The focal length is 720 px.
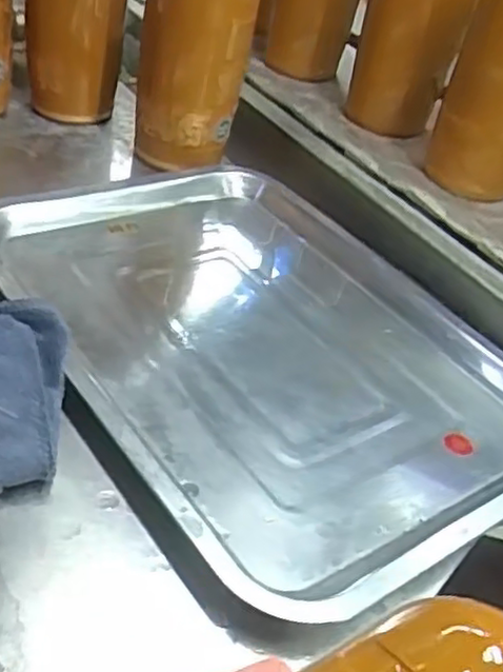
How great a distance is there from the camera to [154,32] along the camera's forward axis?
2.203ft

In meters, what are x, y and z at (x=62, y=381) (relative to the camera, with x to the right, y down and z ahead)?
(-0.100, 0.024, 0.371)

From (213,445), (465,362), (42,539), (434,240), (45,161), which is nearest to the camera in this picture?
(42,539)

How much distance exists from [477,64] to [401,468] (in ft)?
1.130

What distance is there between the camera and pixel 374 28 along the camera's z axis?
724mm

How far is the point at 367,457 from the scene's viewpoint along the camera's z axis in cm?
40.4

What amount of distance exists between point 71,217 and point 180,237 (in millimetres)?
83

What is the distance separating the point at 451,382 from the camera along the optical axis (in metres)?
0.471

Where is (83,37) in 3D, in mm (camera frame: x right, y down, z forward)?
(-162, -285, 696)

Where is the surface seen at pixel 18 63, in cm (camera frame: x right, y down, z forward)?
(-25.2, -29.2, 77.5)

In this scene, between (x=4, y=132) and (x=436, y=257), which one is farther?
(x=4, y=132)

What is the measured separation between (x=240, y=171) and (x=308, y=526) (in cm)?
34.4

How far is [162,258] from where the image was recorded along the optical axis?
0.514 m

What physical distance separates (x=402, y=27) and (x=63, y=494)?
1.845 ft

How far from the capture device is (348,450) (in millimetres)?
404

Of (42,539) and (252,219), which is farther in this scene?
(252,219)

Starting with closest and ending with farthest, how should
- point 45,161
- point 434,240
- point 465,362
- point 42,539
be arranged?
point 42,539, point 465,362, point 434,240, point 45,161

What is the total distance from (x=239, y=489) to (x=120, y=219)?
0.252 meters

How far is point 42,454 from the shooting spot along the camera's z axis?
32.3cm

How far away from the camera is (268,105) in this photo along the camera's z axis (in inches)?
26.30

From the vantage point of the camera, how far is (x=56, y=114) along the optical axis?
2.167 ft

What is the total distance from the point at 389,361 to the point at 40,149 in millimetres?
345
